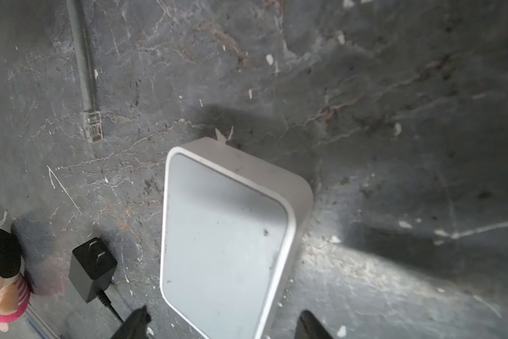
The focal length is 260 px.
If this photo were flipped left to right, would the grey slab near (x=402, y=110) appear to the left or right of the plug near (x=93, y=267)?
Left
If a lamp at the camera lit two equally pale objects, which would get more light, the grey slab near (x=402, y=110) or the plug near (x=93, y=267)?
The grey slab
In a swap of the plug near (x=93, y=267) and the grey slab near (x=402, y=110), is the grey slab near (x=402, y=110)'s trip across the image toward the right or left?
Left
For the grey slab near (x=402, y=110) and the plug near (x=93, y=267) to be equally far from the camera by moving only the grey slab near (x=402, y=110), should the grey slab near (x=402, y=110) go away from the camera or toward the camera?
Away from the camera
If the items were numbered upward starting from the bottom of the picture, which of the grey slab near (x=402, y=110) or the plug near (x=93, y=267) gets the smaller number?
The plug
